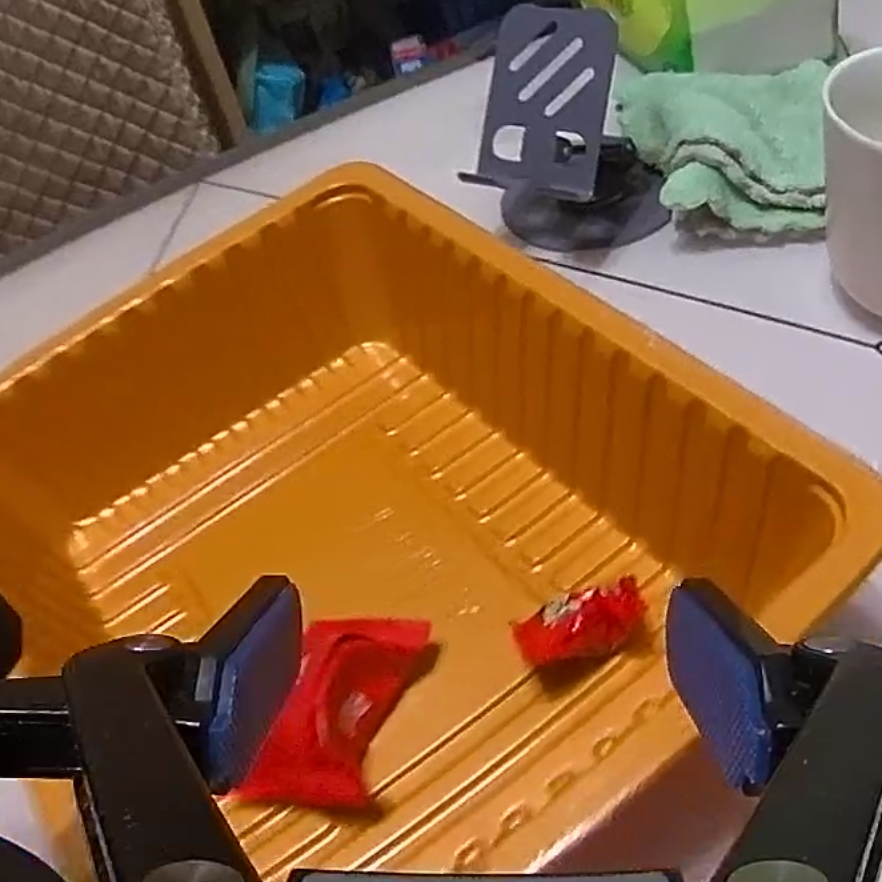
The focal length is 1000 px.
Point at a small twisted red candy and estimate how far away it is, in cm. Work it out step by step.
Location: (581, 621)
Opposite edges: (518, 646), (643, 606)
Size in the image = √((643 - 518)² + (646 - 606)²) = 131 px
Actual size ≈ 3.8 cm
Distance = focal length × actual size / size in the image = 1000 × 3.8 / 131 = 29.0 cm
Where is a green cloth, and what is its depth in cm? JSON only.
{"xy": [734, 152], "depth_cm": 40.5}
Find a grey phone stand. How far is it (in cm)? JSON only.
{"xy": [548, 105], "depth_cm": 41.4}
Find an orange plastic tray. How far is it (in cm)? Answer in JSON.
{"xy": [168, 292], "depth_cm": 37.1}
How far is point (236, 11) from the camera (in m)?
1.19
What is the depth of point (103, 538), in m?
0.37
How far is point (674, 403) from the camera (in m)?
0.28
